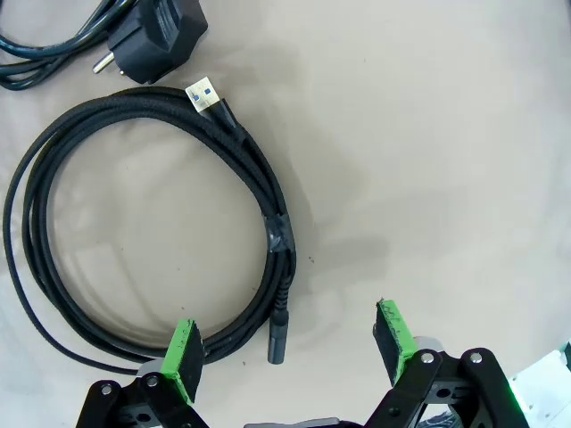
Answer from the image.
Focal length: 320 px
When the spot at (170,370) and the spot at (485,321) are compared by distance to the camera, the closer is the spot at (170,370).
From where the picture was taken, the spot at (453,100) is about 6.2 in away.
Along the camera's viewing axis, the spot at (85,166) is 5.9 in out.
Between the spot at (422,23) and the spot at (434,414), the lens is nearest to the spot at (422,23).
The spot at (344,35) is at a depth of 5.6 in.
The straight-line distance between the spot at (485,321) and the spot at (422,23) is 8.8 in.
